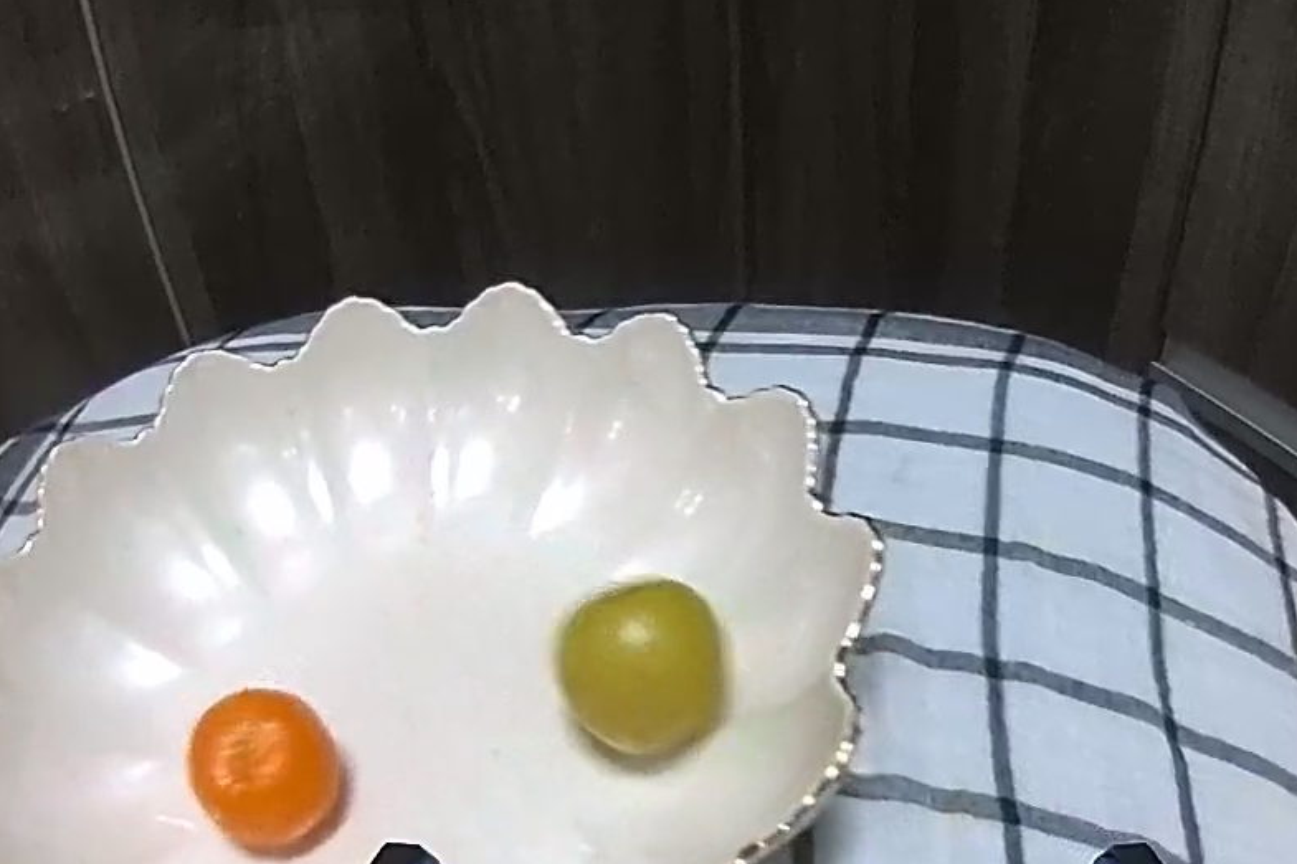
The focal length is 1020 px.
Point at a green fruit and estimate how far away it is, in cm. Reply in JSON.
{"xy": [645, 648], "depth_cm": 26.2}
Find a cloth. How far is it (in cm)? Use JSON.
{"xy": [1112, 640], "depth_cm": 31.8}
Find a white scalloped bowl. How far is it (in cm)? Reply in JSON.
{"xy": [369, 521], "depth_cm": 34.7}
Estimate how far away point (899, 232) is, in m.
0.66
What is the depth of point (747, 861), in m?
0.21
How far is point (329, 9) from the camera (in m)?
0.49
